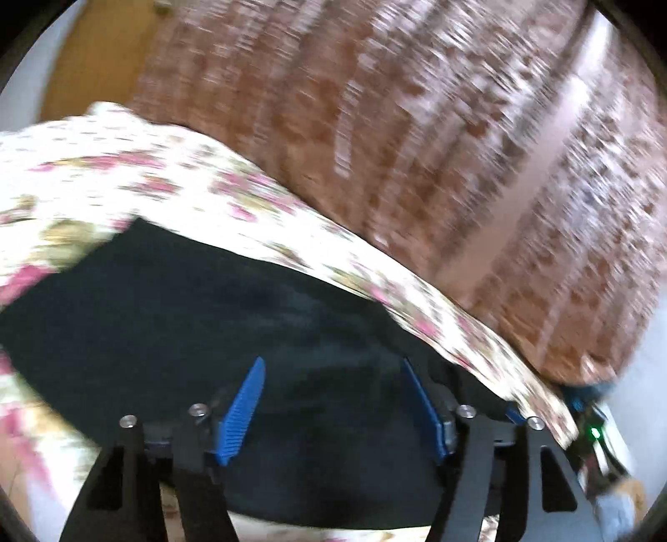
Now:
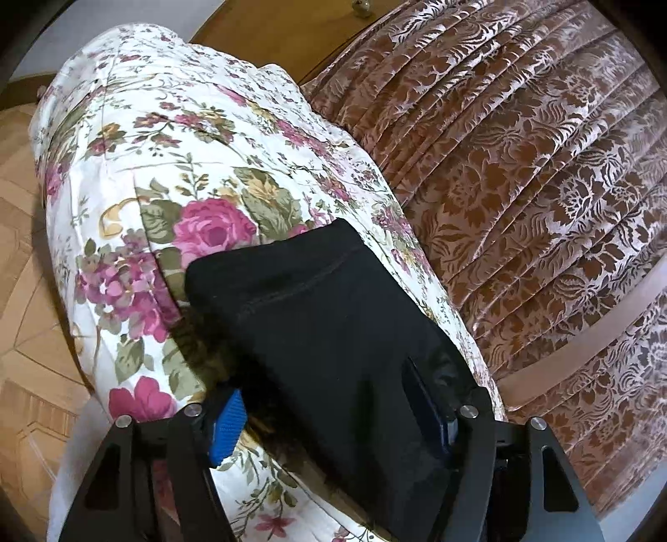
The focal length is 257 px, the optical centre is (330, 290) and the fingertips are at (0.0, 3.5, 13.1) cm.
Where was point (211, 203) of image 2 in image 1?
[21, 272]
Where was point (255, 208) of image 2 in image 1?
[57, 254]
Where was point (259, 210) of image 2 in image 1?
[60, 254]
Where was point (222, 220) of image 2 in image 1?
[29, 278]
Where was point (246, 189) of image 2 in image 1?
[50, 244]
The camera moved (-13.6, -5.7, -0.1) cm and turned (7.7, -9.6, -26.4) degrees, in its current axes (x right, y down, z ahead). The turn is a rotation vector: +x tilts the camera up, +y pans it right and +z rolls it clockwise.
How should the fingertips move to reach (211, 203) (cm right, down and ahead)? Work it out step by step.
Match in image 1: (21, 272)
Lens distortion: too large to triangulate
Estimated depth: about 13.7 cm
Right of the camera: about -7.2 cm
Down from the camera: about -5.3 cm
Offset = (right, down, depth) - fingertips = (-7.2, -5.3, 13.7) - (0.0, 3.5, 13.1) = (-7.2, -8.8, 0.6) cm
Between the fingers? no
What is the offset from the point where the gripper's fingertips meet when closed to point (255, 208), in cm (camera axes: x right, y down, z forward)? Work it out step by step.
Match in image 1: (57, 254)
Lens distortion: too large to triangulate
Estimated depth: about 17.1 cm
Right of the camera: about -5.4 cm
Down from the camera: about -5.9 cm
Offset = (right, down, depth) - fingertips = (-5.4, -5.9, 17.1) - (0.0, 3.5, 13.1) = (-5.4, -9.4, 4.0) cm
Between the fingers? no
